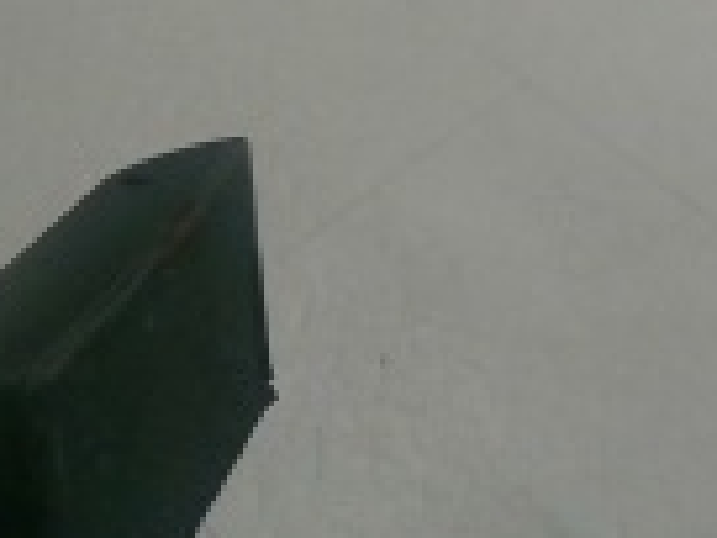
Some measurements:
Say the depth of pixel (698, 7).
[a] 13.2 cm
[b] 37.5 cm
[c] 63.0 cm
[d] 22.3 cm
[d] 22.3 cm
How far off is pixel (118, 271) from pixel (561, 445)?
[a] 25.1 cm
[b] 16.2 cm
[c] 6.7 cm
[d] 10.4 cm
[d] 10.4 cm
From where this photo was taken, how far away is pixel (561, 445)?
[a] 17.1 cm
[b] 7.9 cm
[a] 17.1 cm
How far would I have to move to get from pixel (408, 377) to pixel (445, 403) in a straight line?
0.7 cm
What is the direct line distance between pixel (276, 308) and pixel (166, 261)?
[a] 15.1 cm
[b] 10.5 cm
[b] 10.5 cm
